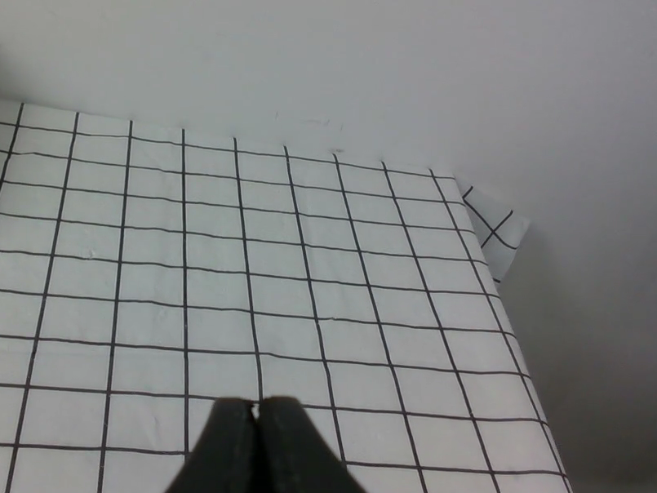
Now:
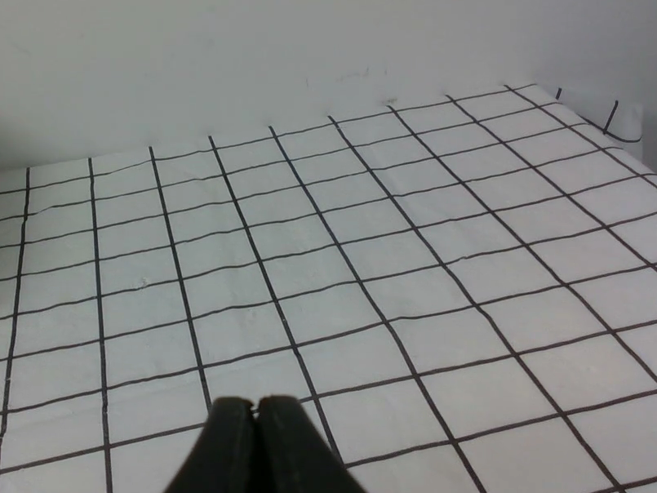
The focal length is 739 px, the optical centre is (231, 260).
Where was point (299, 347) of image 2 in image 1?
[189, 352]
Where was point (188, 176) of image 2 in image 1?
[154, 164]
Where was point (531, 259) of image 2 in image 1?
[378, 336]
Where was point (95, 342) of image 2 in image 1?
[39, 295]
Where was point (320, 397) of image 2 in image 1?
[190, 398]
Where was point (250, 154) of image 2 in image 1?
[210, 161]
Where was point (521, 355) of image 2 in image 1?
[337, 410]
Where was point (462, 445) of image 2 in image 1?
hidden
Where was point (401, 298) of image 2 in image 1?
[275, 336]
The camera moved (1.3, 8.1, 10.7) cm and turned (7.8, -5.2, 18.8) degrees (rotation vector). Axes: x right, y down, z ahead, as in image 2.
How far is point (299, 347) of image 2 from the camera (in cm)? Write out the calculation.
Match in image 1: (189, 352)
Lens distortion: small
Corrected for the turn = (189, 352) rotated by (-7.8, 5.2, -18.8) degrees = (304, 453)
Shift in y = 453 - 347 = 106 px
Pixels from centre = 453 - 260 = 193 px
Depth = (focal length · move down - pixels from centre · move ahead) / shift = (739 · 8.1 - 193 · 10.7) / 106 = (5985.9 - 2065.1) / 106 = 3920.8 / 106 = 37.0 cm
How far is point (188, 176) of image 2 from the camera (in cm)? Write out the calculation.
Match in image 1: (154, 164)
Lens distortion: small
Corrected for the turn = (154, 164) rotated by (-7.8, 5.2, -18.8) degrees = (210, 282)
Shift in y = 282 - 176 = 106 px
Pixels from centre = 282 - 260 = 22 px
Depth = (focal length · move down - pixels from centre · move ahead) / shift = (739 · 8.1 - 22 · 10.7) / 106 = (5985.9 - 235.4) / 106 = 5750.5 / 106 = 54.2 cm
